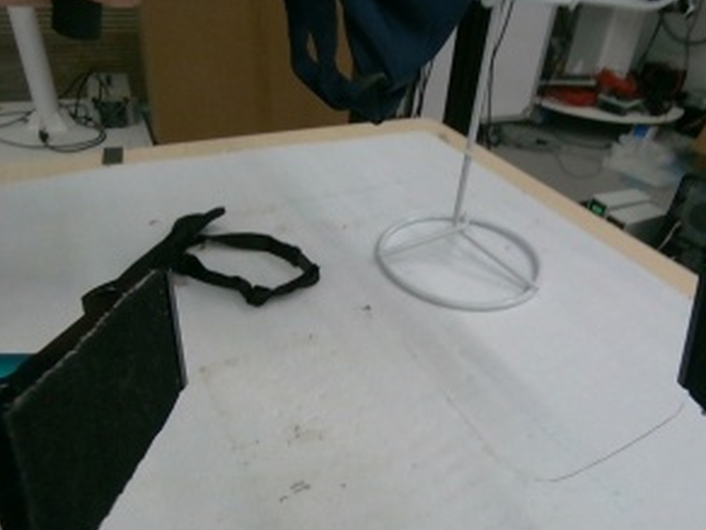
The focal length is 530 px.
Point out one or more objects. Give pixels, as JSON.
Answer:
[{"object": "navy bow tie", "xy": [388, 20]}, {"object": "black bow tie", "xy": [228, 260]}]

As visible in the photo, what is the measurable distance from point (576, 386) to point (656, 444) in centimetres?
5.3

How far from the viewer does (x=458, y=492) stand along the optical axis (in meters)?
0.26

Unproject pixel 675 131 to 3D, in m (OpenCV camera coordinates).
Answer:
(1.758, -0.724, 2.773)

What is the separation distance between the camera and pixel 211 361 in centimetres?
32.4

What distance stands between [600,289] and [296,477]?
28.4 cm

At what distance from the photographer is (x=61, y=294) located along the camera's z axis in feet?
1.22

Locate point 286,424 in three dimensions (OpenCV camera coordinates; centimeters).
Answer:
(-3.6, 8.7, 28.8)

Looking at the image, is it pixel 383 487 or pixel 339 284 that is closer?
pixel 383 487

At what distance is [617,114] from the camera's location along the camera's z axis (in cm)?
264.4

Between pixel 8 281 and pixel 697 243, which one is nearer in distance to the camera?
pixel 8 281

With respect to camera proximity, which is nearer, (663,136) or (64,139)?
(64,139)

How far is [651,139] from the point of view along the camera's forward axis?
2642 millimetres

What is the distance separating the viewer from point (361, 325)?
1.181 ft

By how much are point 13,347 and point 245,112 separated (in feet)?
5.54

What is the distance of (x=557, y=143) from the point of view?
2.63 meters

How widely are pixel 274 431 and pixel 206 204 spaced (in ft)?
0.89

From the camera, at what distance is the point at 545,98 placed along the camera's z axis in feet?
9.07
